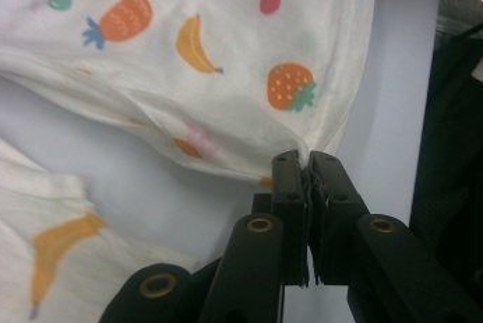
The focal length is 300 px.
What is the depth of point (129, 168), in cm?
13.4
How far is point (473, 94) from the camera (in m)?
0.211
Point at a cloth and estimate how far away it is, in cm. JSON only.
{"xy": [224, 77], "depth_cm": 13.8}
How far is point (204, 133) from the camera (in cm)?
11.6
